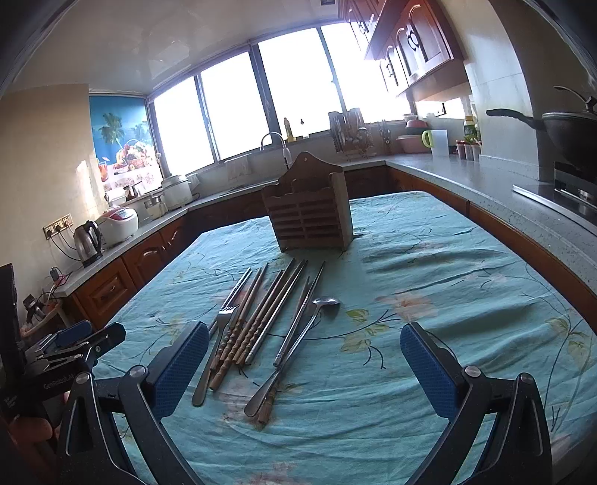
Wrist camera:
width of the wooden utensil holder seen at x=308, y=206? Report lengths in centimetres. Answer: Close to 15.6 cm.
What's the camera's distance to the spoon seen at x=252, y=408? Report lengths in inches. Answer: 6.5 in, roughly.
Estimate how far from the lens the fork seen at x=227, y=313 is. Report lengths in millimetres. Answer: Estimated at 290 mm.
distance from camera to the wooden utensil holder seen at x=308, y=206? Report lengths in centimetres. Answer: That's 39.7 cm.
